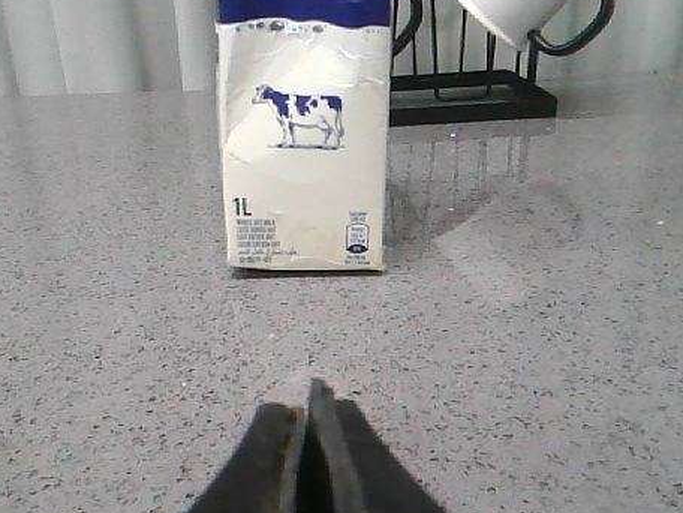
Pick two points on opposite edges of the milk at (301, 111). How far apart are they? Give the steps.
Actual span ≈ 7.1 cm
Opposite edges: (219, 111), (387, 111)
Span in the image = 387 - 219 = 168 px
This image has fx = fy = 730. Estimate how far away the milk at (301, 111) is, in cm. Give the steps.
Distance = focal length · actual span / span in the image = 730 · 7.1 / 168 = 30.9 cm
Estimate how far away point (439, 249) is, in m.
0.367
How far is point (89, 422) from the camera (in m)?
0.251
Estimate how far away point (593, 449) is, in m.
0.228
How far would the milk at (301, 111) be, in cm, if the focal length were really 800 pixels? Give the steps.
Distance = focal length · actual span / span in the image = 800 · 7.1 / 168 = 33.8 cm
